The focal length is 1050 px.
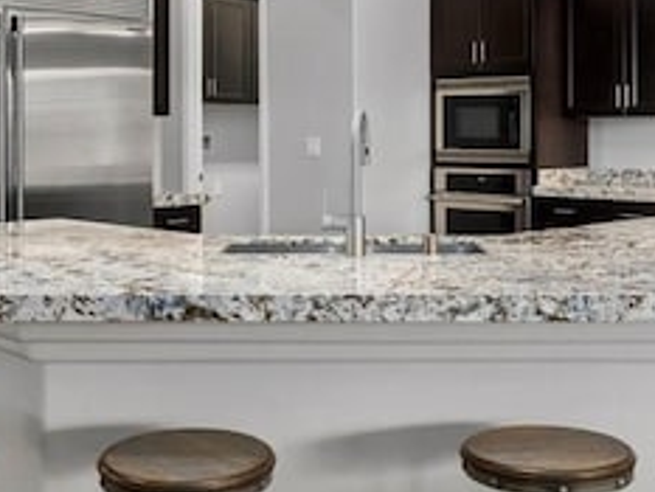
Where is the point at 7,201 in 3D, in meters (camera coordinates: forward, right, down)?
(4.92, -1.47, -0.22)

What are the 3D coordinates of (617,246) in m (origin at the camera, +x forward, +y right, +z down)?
(2.90, 0.80, 0.00)

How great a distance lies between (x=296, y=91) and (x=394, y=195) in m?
0.95

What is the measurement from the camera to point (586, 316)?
6.74ft

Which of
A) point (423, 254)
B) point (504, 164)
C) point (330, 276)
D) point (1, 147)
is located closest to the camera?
point (330, 276)

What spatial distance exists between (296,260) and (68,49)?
291 cm

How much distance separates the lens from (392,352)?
7.98 ft

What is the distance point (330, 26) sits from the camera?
6.60 meters

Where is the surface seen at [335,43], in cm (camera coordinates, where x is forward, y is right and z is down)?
(660, 5, -129)

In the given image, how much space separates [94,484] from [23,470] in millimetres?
190

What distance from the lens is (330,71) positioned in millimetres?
6673

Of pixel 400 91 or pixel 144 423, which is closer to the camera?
pixel 144 423

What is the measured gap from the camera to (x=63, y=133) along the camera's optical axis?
5099mm

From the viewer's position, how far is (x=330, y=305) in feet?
6.79

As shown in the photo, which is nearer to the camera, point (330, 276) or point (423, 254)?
point (330, 276)

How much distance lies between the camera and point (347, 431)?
8.15ft

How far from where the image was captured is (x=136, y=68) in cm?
538

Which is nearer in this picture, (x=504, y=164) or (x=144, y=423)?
(x=144, y=423)

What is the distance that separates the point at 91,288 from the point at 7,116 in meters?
2.96

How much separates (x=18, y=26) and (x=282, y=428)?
3.10 meters

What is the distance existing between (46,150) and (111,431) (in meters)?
2.84

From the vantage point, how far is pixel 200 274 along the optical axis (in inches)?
93.2

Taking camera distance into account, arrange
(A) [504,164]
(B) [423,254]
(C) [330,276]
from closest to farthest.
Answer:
(C) [330,276]
(B) [423,254]
(A) [504,164]
